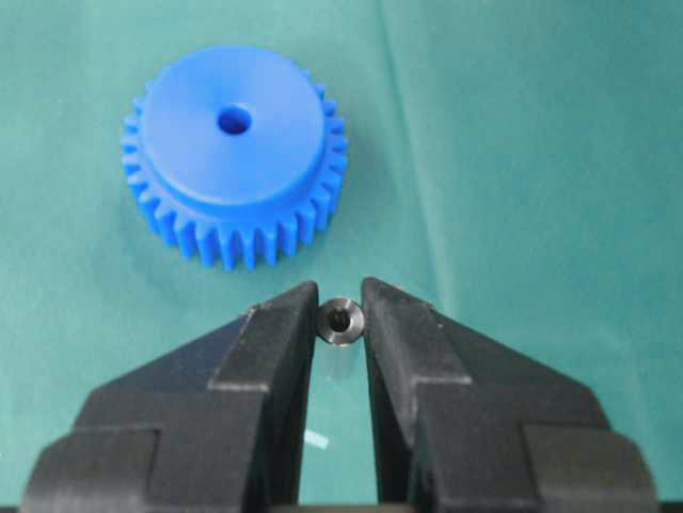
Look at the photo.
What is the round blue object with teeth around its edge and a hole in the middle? A blue gear.
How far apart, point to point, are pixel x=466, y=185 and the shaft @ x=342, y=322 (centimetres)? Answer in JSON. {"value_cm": 13}
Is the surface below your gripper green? Yes, the surface below my gripper is green.
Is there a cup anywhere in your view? No, there isn't.
